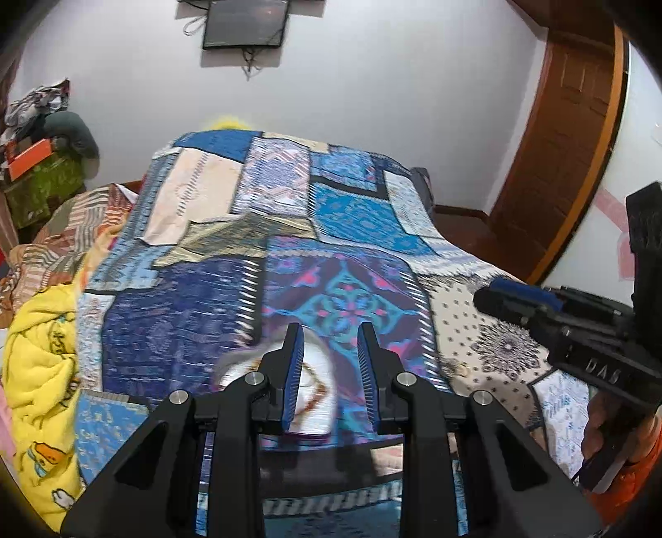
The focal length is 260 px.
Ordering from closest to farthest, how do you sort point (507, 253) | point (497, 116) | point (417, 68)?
point (417, 68)
point (497, 116)
point (507, 253)

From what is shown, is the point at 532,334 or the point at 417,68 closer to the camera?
the point at 532,334

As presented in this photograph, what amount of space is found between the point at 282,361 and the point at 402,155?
1690mm

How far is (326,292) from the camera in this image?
0.280 m

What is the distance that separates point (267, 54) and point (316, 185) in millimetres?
965

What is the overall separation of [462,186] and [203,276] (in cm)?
205.9

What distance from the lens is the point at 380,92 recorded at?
3.912ft

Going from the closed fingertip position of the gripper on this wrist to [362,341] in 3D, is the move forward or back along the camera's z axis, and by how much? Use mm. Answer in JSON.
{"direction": "back", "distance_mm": 24}

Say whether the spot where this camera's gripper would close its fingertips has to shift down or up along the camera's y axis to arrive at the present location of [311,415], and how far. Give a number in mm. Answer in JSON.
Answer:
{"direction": "down", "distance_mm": 74}

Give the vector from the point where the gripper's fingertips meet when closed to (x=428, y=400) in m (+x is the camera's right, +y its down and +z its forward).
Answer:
(0.029, 0.006, -0.065)

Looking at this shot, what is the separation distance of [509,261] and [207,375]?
7.237 ft

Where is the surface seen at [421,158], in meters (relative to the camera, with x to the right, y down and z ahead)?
(0.610, -0.742, 1.553)

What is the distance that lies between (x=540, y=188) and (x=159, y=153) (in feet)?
7.284

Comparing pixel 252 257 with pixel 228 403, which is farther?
pixel 252 257

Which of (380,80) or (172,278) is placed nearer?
(172,278)

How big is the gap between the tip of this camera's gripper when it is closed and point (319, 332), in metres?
0.125

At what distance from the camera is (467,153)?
158.1cm

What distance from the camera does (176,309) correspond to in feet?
0.736

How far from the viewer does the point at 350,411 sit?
0.648 feet

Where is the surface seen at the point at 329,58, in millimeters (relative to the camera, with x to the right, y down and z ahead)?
(-12, -1094, 1002)

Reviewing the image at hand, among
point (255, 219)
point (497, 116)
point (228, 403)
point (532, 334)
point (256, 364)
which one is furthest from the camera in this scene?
point (497, 116)

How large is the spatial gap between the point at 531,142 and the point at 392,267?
2.056m

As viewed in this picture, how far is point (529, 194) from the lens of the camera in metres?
1.485

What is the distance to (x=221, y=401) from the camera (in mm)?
64

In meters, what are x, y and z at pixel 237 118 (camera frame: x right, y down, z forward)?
(-0.506, -0.794, 1.129)

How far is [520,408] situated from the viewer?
19.3 cm

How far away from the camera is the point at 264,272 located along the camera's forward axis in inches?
11.27
